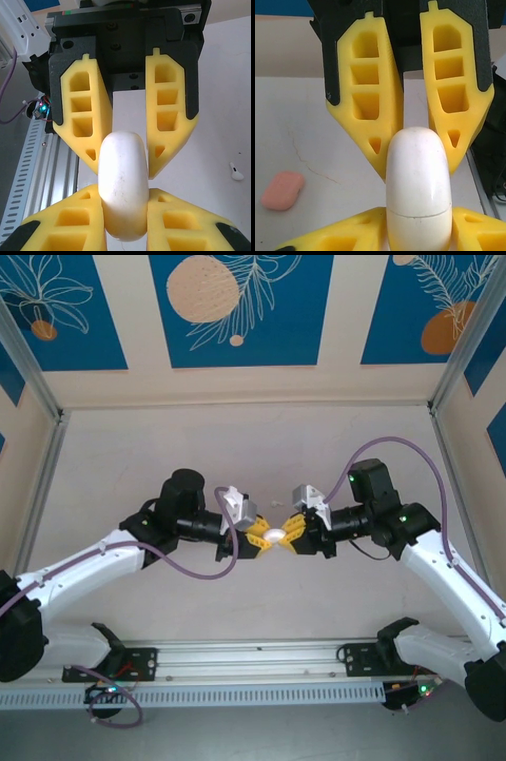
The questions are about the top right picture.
### In this image, is the salmon-pink case at pixel (x=282, y=190) narrower than 9 centimetres?
A: No B: Yes
B

### How far is the salmon-pink case at pixel (x=282, y=190) from me, looking through this camera?
A: 34.3 centimetres B: 17.9 centimetres
A

